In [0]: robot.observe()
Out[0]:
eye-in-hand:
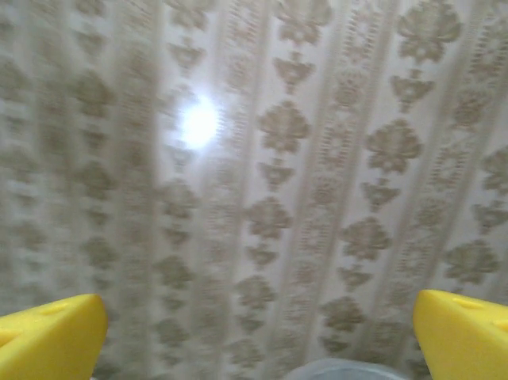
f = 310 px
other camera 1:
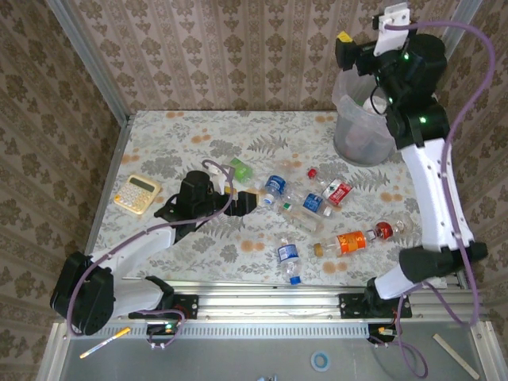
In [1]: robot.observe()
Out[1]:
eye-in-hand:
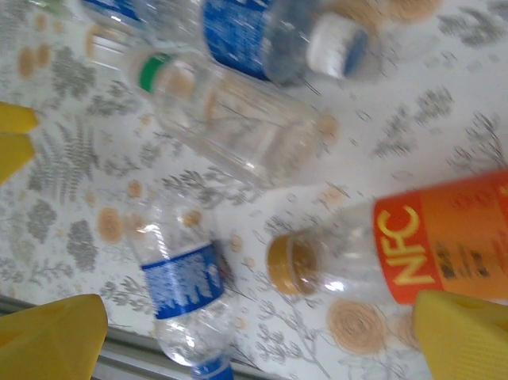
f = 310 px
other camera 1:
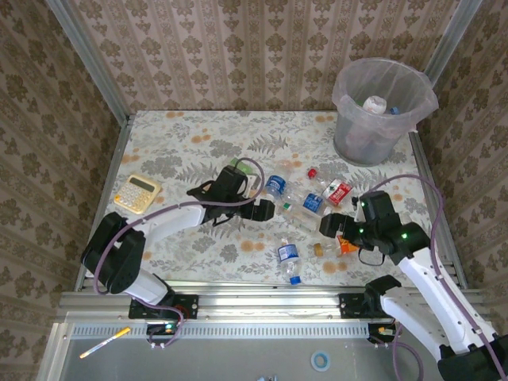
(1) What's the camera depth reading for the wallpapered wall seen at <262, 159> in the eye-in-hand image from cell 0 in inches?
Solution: 16.8 inches
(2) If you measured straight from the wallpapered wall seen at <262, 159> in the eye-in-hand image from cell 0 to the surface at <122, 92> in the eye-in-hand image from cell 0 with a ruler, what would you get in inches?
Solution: 8.6 inches
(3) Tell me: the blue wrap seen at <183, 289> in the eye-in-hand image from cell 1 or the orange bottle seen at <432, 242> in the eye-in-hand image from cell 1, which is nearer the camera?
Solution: the orange bottle
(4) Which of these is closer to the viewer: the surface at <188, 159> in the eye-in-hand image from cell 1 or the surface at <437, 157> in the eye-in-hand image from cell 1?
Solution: the surface at <437, 157> in the eye-in-hand image from cell 1
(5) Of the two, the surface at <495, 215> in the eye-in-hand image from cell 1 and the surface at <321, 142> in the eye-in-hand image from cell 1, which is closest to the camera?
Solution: the surface at <495, 215> in the eye-in-hand image from cell 1
